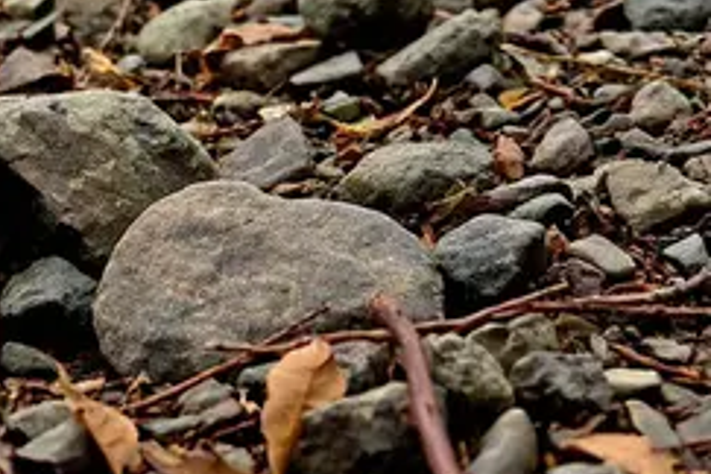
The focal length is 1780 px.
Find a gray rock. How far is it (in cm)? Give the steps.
Location: (247, 276)
Opposite edges: (95, 302), (422, 250)
Size in pixels = sqrt((422 - 95)**2 + (302 - 250)**2) = 331 px
Real size ~ 13.9 cm
Distance = focal length * real size / size in pixels = 1780 * 13.9 / 331 = 74.7 cm
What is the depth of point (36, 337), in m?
0.767
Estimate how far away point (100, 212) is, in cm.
79.5
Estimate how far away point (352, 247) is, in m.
0.751
